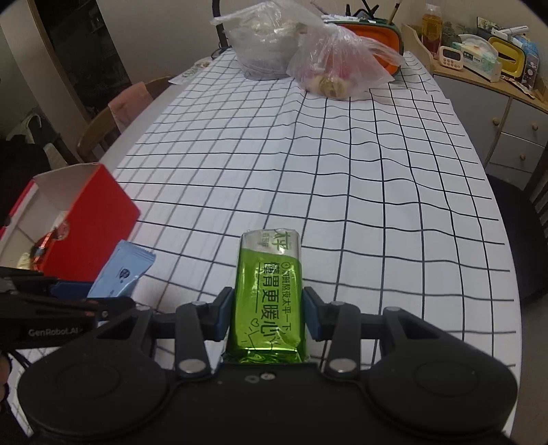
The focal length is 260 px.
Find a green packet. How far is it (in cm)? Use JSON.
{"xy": [267, 329], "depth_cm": 11.7}
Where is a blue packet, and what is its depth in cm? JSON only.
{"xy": [119, 277], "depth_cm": 19.6}
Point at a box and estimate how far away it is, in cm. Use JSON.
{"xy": [82, 195], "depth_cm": 25.2}
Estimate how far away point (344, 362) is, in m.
0.06
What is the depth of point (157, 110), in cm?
58.9
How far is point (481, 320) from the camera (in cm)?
18.8
